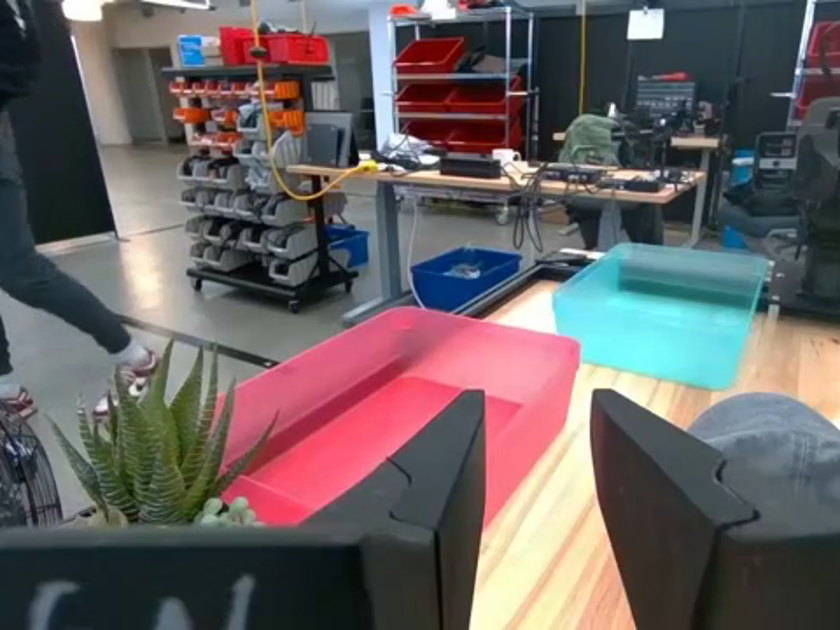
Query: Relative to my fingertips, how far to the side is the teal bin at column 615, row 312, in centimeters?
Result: right 10.7 cm
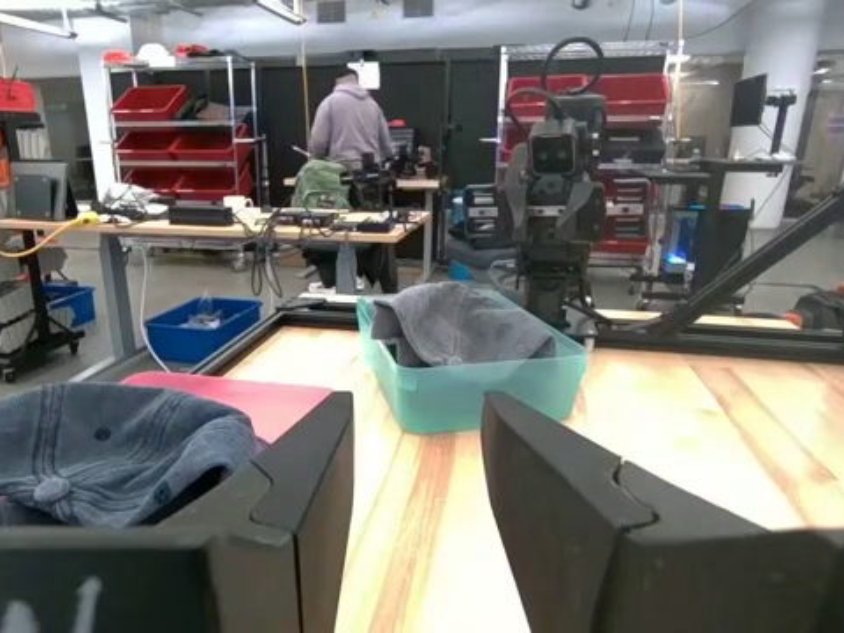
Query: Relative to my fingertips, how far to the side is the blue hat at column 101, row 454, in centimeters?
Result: left 17.8 cm
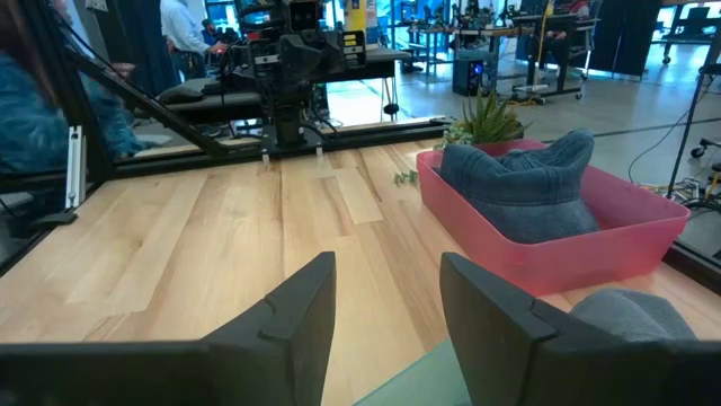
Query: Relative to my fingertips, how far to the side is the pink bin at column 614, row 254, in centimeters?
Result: right 22.2 cm
